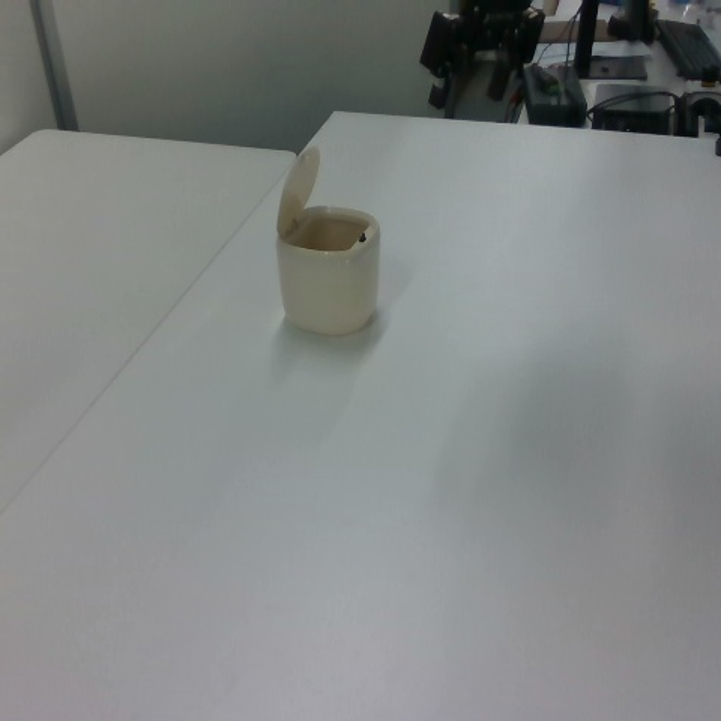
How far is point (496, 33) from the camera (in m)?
1.005
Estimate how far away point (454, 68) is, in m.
1.007
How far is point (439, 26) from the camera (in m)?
0.974
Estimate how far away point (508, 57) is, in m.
1.029
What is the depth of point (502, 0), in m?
0.951
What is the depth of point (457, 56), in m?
1.001
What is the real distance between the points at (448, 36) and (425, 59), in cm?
3.9
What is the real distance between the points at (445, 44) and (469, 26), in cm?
3.3
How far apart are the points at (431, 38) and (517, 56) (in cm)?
12.7
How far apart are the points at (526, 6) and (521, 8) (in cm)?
0.8
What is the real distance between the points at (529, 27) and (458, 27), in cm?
9.8
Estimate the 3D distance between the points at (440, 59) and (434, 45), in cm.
1.6
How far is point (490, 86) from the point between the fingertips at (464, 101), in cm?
4.2
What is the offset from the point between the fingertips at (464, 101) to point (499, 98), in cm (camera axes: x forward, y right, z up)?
0.8, 4.2, 0.6
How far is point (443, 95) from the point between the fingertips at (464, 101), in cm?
4.9
